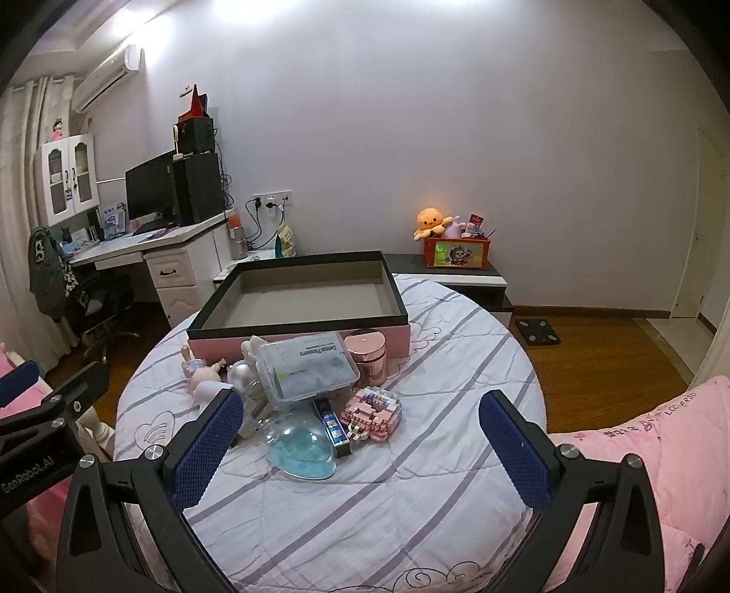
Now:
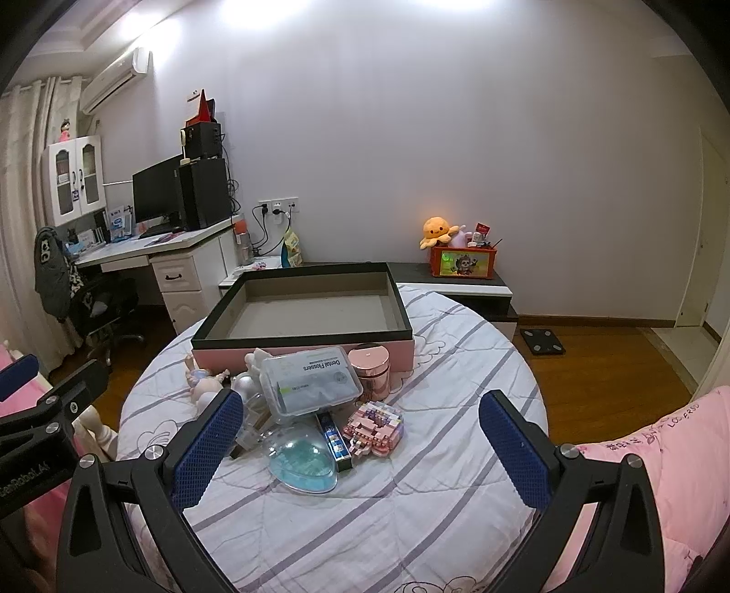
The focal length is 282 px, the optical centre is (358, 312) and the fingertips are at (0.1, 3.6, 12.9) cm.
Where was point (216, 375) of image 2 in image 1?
[213, 364]
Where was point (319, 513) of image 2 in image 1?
[319, 500]
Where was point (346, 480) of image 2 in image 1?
[346, 466]
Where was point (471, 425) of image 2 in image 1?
[469, 410]
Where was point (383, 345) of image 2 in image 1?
[379, 330]
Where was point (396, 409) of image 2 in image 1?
[393, 394]
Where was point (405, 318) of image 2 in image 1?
[400, 304]
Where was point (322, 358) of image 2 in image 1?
[319, 343]
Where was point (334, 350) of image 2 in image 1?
[330, 336]
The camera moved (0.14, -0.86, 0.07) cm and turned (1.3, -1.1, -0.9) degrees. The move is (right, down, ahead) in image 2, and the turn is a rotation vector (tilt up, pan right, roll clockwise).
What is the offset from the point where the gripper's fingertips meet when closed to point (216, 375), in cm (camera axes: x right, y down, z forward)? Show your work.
Same point in image 1: (213, 364)
Lens distortion: too large to triangulate
Estimated depth ≈ 30.9 cm
Right of the camera ≈ -17.4 cm
Down from the camera ≈ 7.6 cm
From the fingertips = (right, down, depth) − fingertips = (-17.4, 7.6, 30.9) − (0.1, 3.6, 12.9) = (-17.5, 4.0, 18.0) cm
Between the fingers? no
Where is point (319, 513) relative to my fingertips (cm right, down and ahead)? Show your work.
Same point in image 1: (319, 500)
Lens distortion: too large to triangulate
Estimated depth ≈ 18.5 cm
Right of the camera ≈ -3.2 cm
Down from the camera ≈ 16.3 cm
From the fingertips = (right, down, depth) − fingertips = (-3.2, 16.3, 18.5) − (0.1, 3.6, 12.9) = (-3.3, 12.7, 5.6) cm
Between the fingers? no
